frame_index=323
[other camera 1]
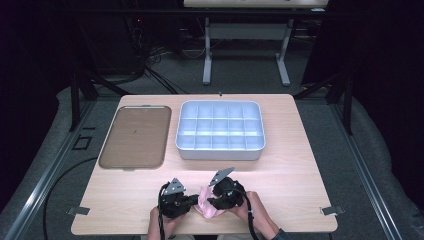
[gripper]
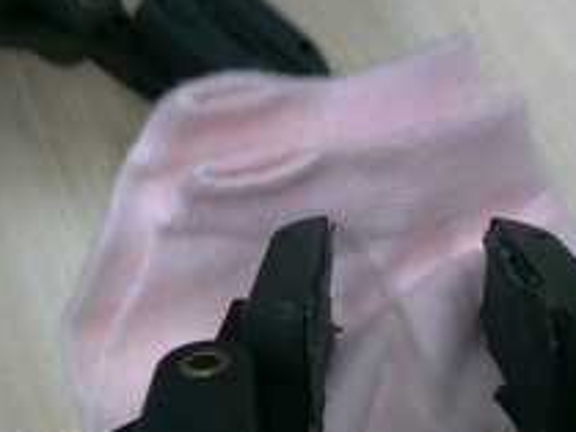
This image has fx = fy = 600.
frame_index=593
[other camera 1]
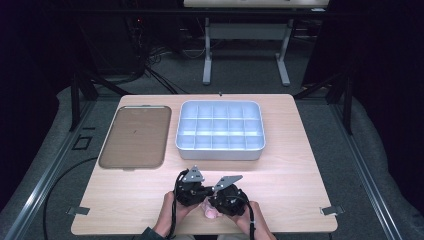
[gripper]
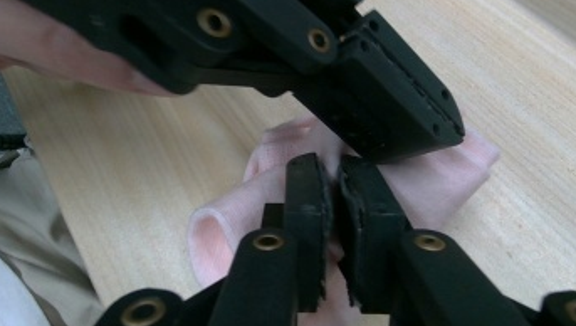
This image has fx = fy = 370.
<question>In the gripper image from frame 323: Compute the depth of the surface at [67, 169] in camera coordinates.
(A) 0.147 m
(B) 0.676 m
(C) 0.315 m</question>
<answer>A</answer>
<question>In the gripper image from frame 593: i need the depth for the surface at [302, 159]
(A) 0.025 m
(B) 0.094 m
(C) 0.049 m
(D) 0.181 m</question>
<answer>B</answer>
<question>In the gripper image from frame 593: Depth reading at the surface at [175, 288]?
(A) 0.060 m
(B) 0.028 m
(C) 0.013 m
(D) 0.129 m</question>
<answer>D</answer>
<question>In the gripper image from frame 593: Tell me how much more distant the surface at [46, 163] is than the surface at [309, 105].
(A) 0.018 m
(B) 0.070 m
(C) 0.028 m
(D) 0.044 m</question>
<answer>B</answer>
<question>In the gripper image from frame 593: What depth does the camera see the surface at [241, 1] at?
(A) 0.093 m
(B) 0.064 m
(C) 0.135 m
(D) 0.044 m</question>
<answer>B</answer>
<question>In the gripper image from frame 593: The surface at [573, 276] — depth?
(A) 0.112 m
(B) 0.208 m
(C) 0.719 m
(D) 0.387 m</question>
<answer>A</answer>
